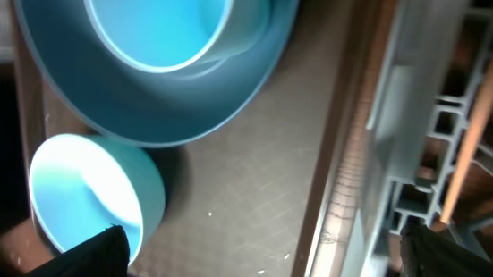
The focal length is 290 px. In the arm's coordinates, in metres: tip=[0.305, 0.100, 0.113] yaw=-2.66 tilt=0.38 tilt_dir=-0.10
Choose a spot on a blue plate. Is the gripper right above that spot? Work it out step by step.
Blue plate: pixel (158, 110)
Where the gripper would land: (313, 156)
Gap right in the image ≈ -0.116 m
Gap up in the image ≈ 0.030 m
Image right, in the arm's axes = (cos(yaw), sin(yaw)) = (cos(-2.66), sin(-2.66)) = (-0.886, -0.463)
Image up, in the arm's axes = (-sin(yaw), cos(yaw)) = (0.463, -0.886)
Move = gap right × image right + gap up × image up = -0.116 × (-0.886, -0.463) + 0.030 × (0.463, -0.886) = (0.117, 0.027) m
New position = tip + move = (0.305, 0.100) + (0.117, 0.027) = (0.422, 0.127) m
Distance to move = √(0.117² + 0.027²) = 0.120 m
Lined up (within 0.02 m)? 0.120 ≥ 0.02, so no
